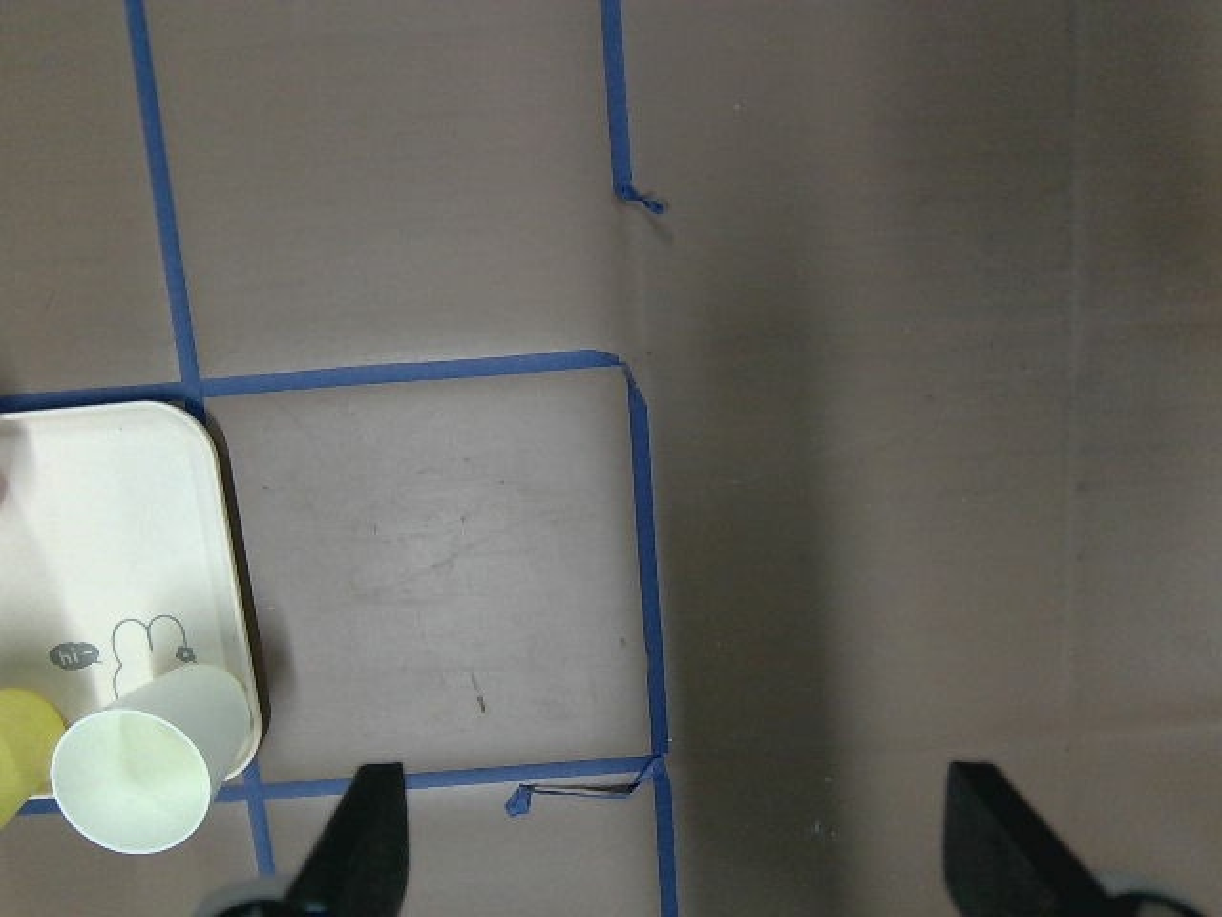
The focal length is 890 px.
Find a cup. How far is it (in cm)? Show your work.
Location: (142, 765)
Opposite edges: (122, 696), (196, 830)
Size in the image = √((196 − 122)² + (830 − 696)²) = 153 px
True size ≈ 7.5 cm
Distance from the camera = focal length × true size / size in the image = 890 × 7.5 / 153 = 43.6 cm
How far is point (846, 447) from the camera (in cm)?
48.9
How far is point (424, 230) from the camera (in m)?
0.466
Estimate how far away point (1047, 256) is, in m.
0.472
